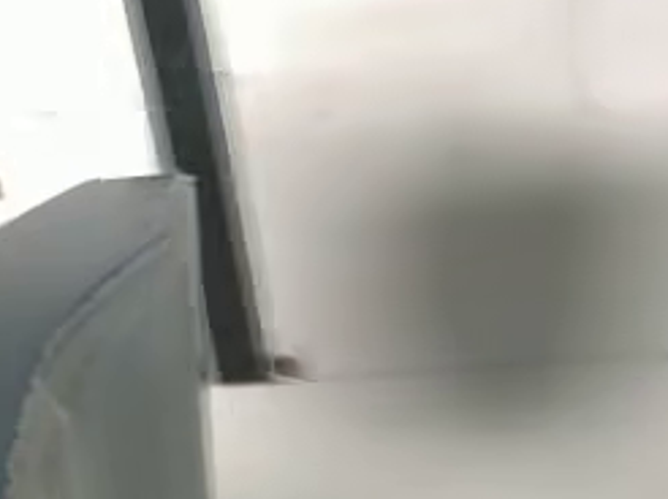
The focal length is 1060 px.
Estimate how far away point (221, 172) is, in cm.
29.6
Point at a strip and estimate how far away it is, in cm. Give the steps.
Position in the image: (188, 123)
Edge pixels: (156, 136), (225, 121)
Span in the image = sqrt((225 - 156)^2 + (136 - 121)^2) = 71 px
Actual span ≈ 2.0 cm
Distance from the camera = focal length * actual span / span in the image = 1060 * 2.0 / 71 = 29.9 cm
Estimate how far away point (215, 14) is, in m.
0.277
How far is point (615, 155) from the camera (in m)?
0.276
